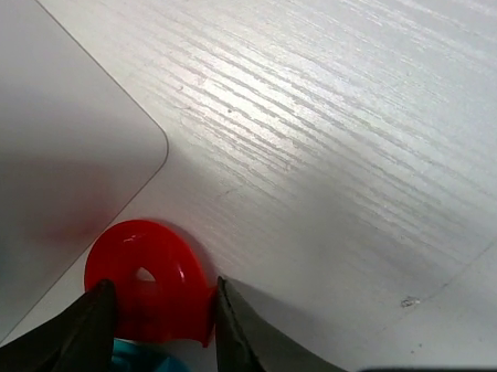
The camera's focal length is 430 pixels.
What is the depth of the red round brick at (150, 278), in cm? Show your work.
Physical size ~ 4.0 cm
Opposite edges: (145, 341), (155, 221)
Size in pixels = sqrt((155 - 145)**2 + (341 - 221)**2) = 120 px
Distance = focal length * physical size / size in pixels = 430 * 4.0 / 120 = 14.3 cm
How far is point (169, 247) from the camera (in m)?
0.137
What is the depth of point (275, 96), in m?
0.137
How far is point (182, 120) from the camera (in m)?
0.146
